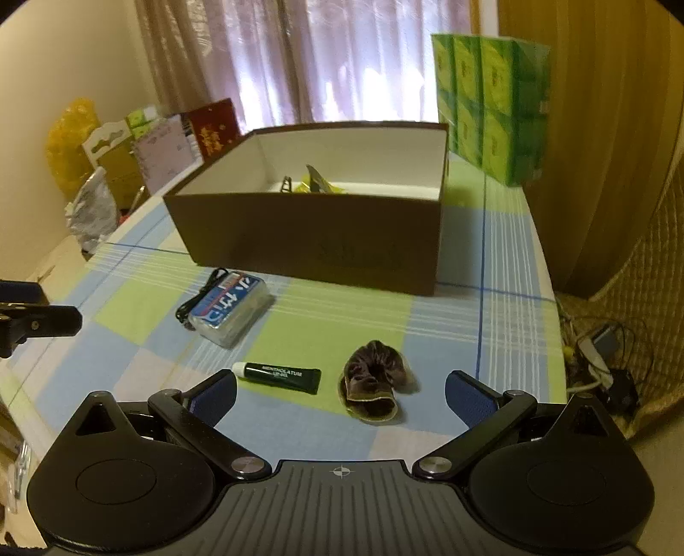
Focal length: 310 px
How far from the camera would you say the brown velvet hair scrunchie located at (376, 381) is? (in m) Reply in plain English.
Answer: The brown velvet hair scrunchie located at (376, 381) is at a depth of 0.239 metres.
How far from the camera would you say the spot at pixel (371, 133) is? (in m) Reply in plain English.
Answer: The spot at pixel (371, 133) is at a depth of 0.452 metres.
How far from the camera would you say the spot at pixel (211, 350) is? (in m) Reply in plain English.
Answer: The spot at pixel (211, 350) is at a depth of 0.321 metres.
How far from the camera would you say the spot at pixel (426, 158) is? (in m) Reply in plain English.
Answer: The spot at pixel (426, 158) is at a depth of 0.455 metres.
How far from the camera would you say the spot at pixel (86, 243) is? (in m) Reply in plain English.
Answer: The spot at pixel (86, 243) is at a depth of 1.003 metres.
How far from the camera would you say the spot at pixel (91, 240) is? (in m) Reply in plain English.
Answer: The spot at pixel (91, 240) is at a depth of 1.013 metres.
